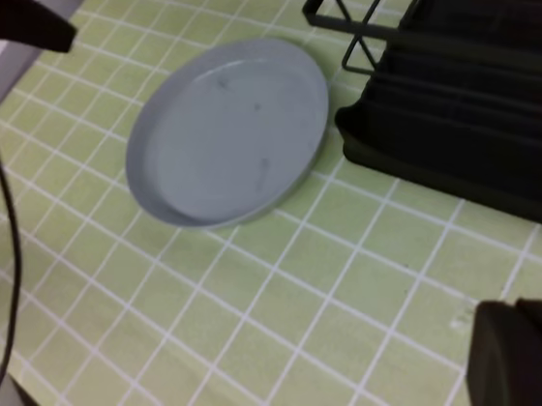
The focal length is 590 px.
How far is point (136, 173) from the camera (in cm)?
50.6
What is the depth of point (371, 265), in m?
0.39
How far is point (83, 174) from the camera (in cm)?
54.6
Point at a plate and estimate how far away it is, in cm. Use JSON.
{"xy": [231, 130], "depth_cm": 49.6}
